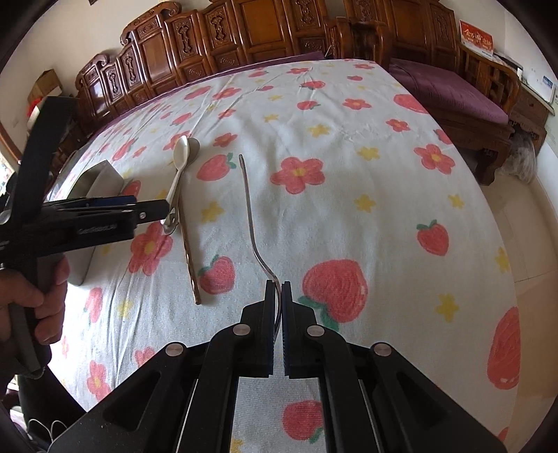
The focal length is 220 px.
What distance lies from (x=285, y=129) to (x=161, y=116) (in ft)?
1.23

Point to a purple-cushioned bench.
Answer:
[453, 94]

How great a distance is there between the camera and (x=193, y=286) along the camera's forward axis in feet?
0.56

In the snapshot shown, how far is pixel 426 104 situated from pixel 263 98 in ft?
1.86

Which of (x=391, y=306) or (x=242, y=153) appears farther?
(x=242, y=153)

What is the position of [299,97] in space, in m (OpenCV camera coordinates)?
(0.038, -0.236, 0.312)

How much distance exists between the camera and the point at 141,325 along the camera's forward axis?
0.16 meters

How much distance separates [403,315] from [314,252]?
0.09m

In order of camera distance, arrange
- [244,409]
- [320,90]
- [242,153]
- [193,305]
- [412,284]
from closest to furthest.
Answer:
[244,409]
[412,284]
[193,305]
[242,153]
[320,90]

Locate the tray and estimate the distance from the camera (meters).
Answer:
[98, 181], 0.235 meters

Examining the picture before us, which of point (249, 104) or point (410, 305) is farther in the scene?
point (249, 104)

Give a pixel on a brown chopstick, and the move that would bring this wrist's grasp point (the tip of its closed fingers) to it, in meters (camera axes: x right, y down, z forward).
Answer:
[188,251], offset (-0.085, -0.021, 0.062)

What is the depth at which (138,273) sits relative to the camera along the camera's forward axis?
19.2 centimetres

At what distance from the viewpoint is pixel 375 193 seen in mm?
184

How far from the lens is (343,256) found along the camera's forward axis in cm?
16.1

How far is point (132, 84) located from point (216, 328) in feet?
5.58

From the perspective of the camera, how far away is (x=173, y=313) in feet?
0.53

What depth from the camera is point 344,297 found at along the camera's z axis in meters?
0.14

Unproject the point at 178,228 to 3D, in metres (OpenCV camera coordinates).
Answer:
(-0.104, -0.007, 0.210)

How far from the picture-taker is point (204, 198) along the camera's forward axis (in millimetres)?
224

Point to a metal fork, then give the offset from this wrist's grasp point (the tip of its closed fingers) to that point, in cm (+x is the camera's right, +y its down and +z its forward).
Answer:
(249, 213), offset (-2.7, -5.7, 7.1)
